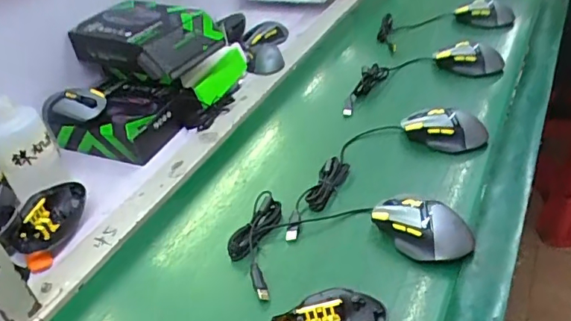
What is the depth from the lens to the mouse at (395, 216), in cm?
60.4
